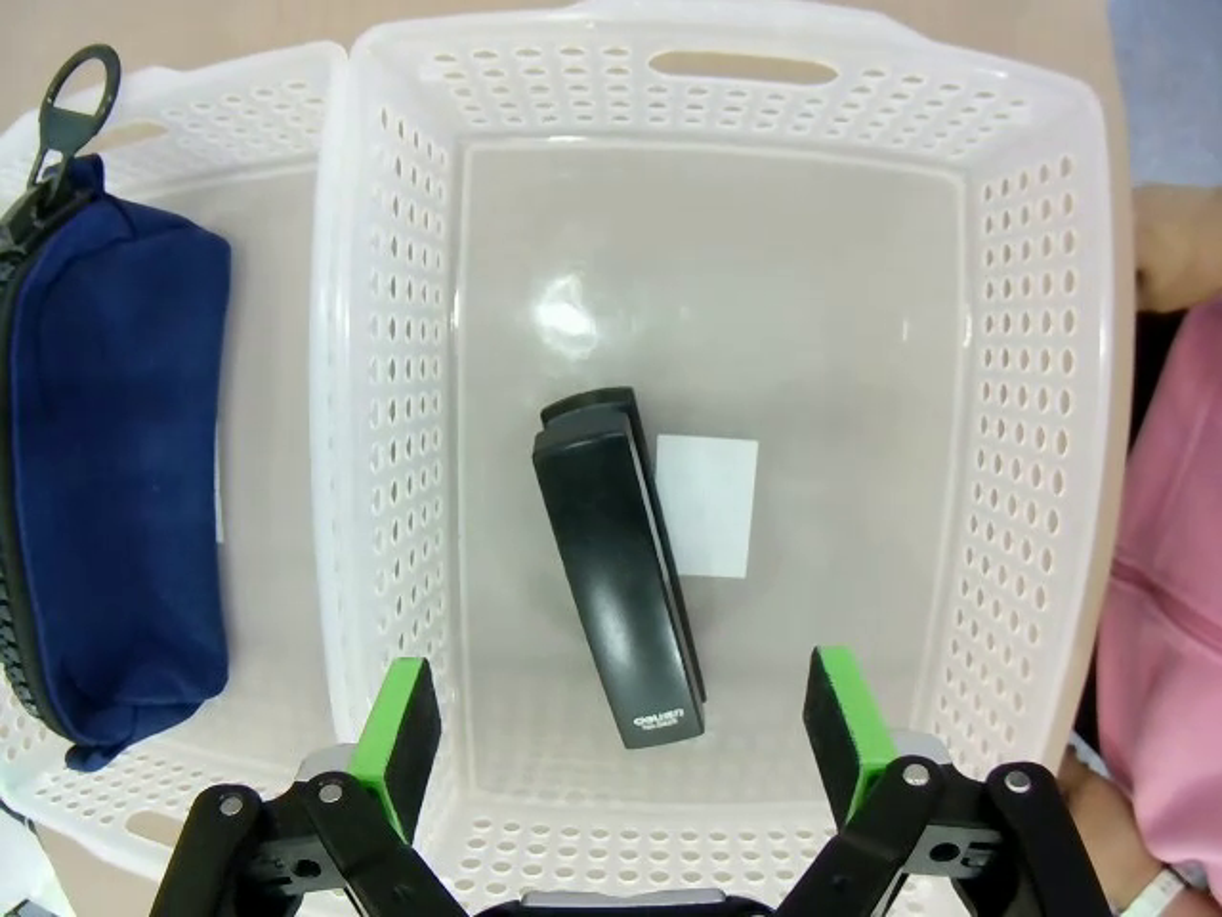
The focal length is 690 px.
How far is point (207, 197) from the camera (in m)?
0.23
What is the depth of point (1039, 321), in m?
0.18
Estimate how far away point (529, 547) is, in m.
0.25
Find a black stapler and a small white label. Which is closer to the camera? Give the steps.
Black stapler: pixel (621, 566), depth ≈ 19.8 cm
Small white label: pixel (705, 505), depth ≈ 24.3 cm
Comparison: 19.8 < 24.3
Closer: black stapler
